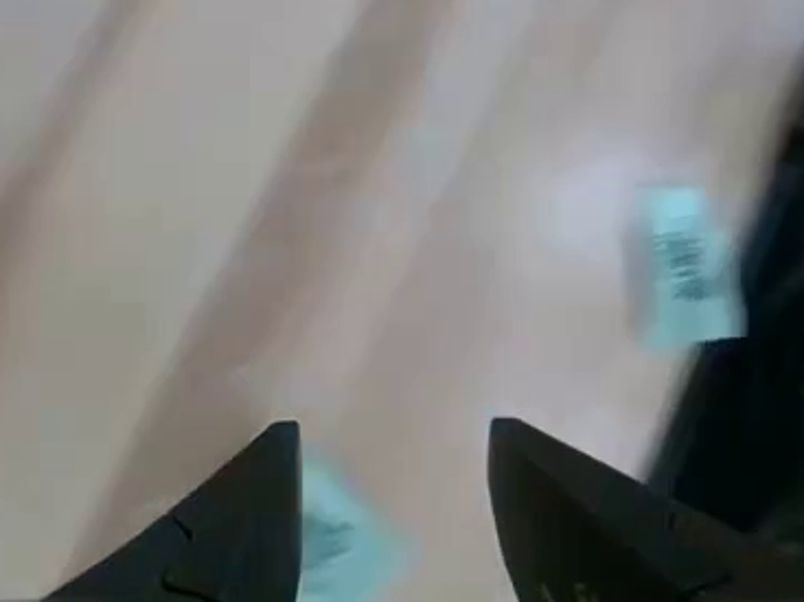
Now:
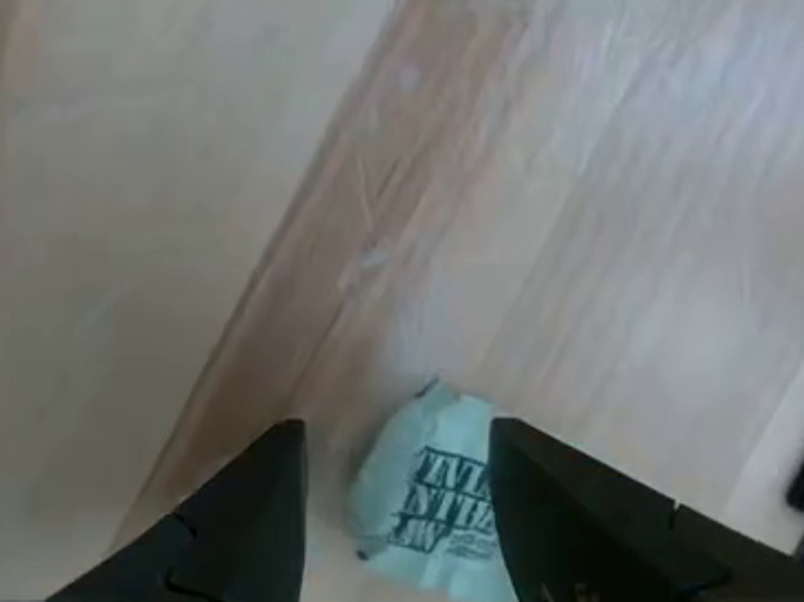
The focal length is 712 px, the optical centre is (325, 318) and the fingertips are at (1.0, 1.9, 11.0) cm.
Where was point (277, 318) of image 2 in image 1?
[177, 409]
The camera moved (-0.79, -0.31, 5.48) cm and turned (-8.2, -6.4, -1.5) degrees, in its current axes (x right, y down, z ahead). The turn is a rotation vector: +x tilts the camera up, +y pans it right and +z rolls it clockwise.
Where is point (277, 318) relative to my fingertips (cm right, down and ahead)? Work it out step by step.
Match in image 1: (177, 409)
Lens distortion: small
With the camera's turn undone = (177, 409) rotated by (8.2, 6.4, 1.5) degrees = (258, 303)
Parallax in x = 258 - 277 = -19 px
Pixels from centre = 258 - 325 = -67 px
Depth = (focal length * move right - pixels from centre * move ahead) / parallax = (712 * (-0.79) - (-67) * 5.48) / (-19) = (-562.48 - (-367.16)) / (-19) = -195.32 / (-19) = 10.3 cm
Right of the camera = (x - centre x) * depth / focal length = (277 - 325) * 10.3 / 712 = -0.7 cm
Down from the camera = (y - centre y) * depth / focal length = (318 - 318) * 10.3 / 712 = 0.0 cm
Offset = (right, down, depth) - fingertips = (-0.7, 0.0, 10.3) - (1.0, 1.9, 11.0) = (-1.7, -1.9, -0.7) cm
Is that point where the fingertips would close? no
